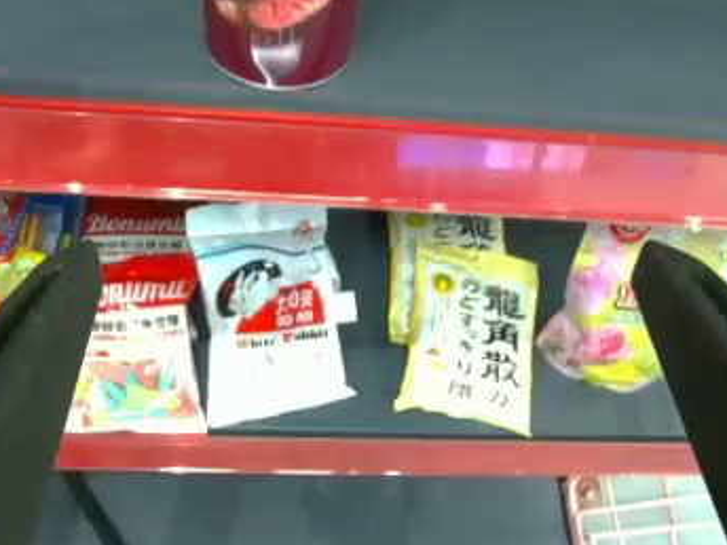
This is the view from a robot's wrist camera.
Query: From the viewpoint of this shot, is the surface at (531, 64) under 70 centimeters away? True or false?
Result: True
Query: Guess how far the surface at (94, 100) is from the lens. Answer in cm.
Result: Approximately 28.2 centimeters
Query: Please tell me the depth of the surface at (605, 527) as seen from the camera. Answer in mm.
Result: Approximately 1082 millimeters
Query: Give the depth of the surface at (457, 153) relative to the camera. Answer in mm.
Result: Approximately 306 millimeters
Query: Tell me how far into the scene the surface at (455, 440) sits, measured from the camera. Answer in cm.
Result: Approximately 66.6 centimeters
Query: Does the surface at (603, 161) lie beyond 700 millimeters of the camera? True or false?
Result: False
